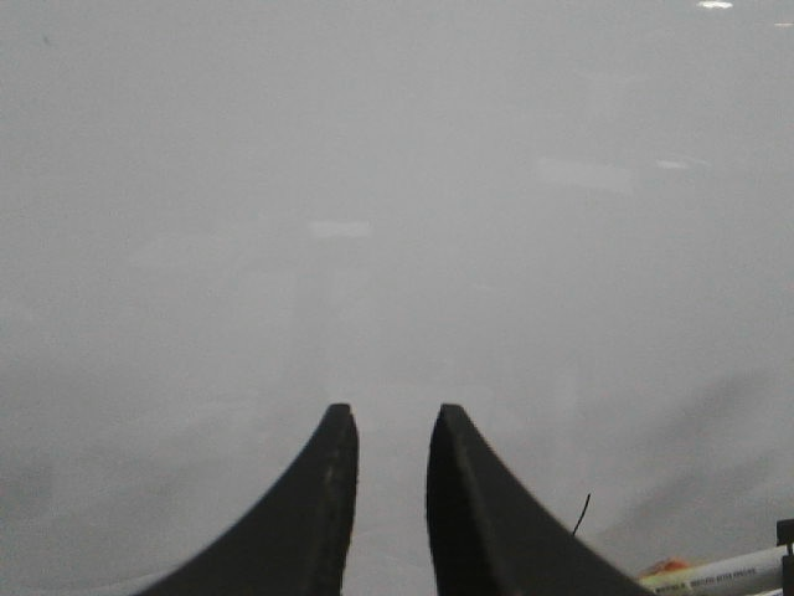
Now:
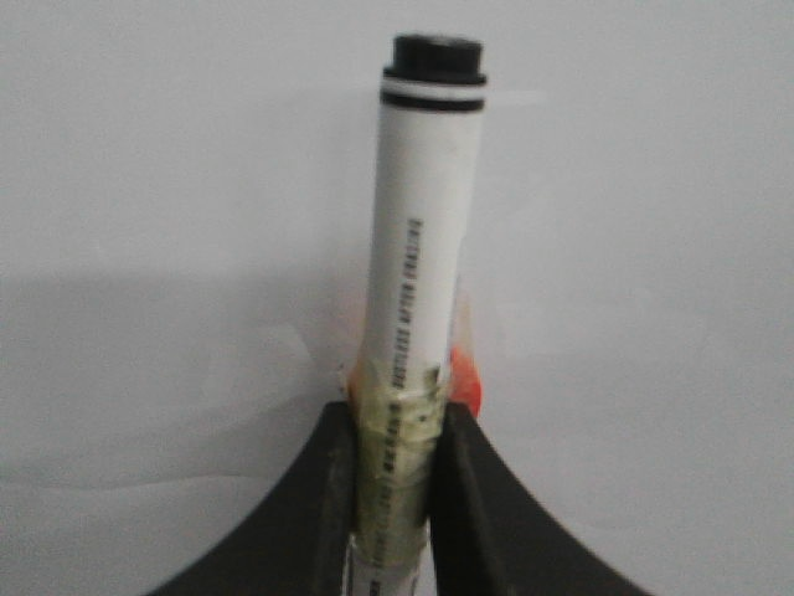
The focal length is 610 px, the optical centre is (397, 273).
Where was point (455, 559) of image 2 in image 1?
on the gripper
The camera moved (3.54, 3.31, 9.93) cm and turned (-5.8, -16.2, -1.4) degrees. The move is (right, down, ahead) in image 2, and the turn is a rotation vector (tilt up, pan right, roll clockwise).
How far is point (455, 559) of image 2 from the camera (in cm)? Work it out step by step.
Same point in image 1: it moves with the camera, so can't triangulate
Estimated depth ~ 8.3 cm
